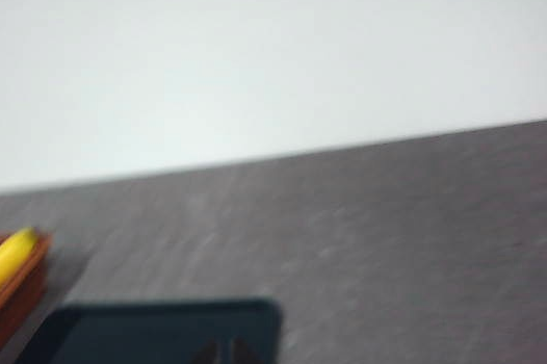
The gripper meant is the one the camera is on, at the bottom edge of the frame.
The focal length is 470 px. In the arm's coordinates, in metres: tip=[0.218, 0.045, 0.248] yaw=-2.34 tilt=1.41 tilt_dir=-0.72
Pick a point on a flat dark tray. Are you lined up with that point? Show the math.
Flat dark tray: pixel (140, 362)
Going straight down, the gripper lands: below the image
Offset right in the image ≈ -0.138 m
Offset up in the image ≈ 0.234 m
Image right, in the arm's axes = (cos(yaw), sin(yaw)) = (cos(-2.34), sin(-2.34)) = (-0.696, -0.718)
Image up, in the arm's axes = (-sin(yaw), cos(yaw)) = (0.718, -0.696)
Move = offset right × image right + offset up × image up = -0.138 × (-0.696, -0.718) + 0.234 × (0.718, -0.696) = (0.264, -0.064) m
New position = tip + move = (0.218, 0.045) + (0.264, -0.064) = (0.482, -0.019) m
Distance to move = √(0.264² + (-0.064)²) = 0.272 m
Lined up (within 0.02 m)? 0.272 ≥ 0.02, so no
